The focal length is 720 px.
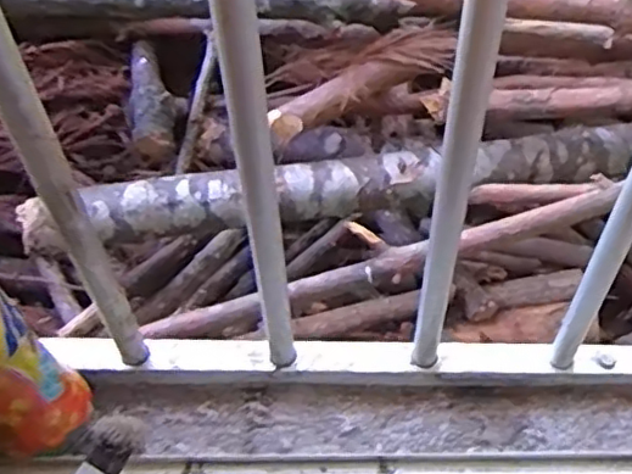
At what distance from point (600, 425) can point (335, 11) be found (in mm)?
575

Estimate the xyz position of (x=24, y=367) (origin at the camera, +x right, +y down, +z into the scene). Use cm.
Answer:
(-16.9, 7.8, 47.0)

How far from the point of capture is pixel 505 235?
0.724 m

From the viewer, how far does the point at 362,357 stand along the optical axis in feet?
1.802

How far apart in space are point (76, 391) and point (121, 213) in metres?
0.350

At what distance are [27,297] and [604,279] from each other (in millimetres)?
755

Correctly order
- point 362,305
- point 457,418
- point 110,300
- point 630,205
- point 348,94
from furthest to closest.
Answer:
point 362,305 > point 348,94 > point 457,418 > point 110,300 > point 630,205

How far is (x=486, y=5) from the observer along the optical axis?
294 millimetres

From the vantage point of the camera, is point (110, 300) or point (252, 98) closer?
point (252, 98)

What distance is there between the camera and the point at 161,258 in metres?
0.969

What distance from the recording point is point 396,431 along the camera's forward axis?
1.768ft

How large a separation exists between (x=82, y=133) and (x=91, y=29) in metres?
0.151

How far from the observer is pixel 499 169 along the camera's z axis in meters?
0.887

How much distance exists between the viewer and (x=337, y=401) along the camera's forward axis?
55.1 cm

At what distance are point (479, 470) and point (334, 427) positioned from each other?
0.371ft

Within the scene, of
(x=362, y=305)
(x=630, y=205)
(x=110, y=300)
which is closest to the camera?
(x=630, y=205)

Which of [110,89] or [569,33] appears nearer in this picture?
[569,33]

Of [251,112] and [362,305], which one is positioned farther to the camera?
[362,305]

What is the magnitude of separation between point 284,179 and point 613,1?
446 mm

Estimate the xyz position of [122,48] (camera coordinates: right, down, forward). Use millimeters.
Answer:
(-257, -259, 1053)

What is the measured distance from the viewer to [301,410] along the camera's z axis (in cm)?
54.9

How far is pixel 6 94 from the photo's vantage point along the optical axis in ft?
1.165

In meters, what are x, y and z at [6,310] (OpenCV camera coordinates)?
(-0.173, 0.042, 0.453)
